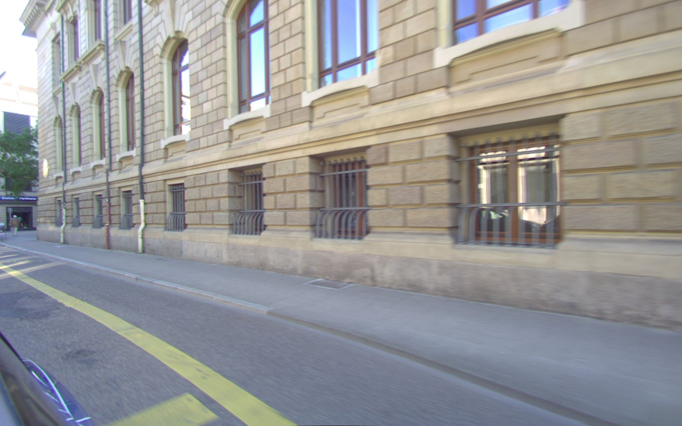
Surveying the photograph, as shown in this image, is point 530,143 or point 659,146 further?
point 530,143

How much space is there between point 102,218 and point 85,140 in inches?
176

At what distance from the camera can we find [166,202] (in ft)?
41.7

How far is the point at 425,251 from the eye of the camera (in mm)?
5984

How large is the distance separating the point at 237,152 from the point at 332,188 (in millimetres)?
3117

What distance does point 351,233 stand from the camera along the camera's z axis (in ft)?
26.6

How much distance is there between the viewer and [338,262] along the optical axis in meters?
7.23

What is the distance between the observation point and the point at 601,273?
14.6 feet

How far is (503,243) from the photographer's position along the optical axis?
5.92 m

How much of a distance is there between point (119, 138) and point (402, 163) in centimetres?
1445

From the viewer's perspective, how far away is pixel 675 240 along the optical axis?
4125 millimetres

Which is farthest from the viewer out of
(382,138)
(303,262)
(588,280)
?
(303,262)

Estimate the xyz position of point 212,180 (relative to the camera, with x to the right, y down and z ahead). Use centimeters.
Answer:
(-365, -89, 1047)

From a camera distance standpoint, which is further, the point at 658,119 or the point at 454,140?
the point at 454,140

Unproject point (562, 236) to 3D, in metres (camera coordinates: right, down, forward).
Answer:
(3.49, 0.38, 5.46)

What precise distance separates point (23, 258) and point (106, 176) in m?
5.46

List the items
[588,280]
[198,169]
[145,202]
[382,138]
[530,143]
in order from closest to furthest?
[588,280] → [530,143] → [382,138] → [198,169] → [145,202]

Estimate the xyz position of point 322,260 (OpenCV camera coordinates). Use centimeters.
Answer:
(-28, 101, 754)

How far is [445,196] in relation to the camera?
230 inches

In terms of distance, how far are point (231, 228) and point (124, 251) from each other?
7496mm

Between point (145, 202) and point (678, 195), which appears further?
point (145, 202)

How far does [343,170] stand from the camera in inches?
303

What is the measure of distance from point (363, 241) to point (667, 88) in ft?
15.9
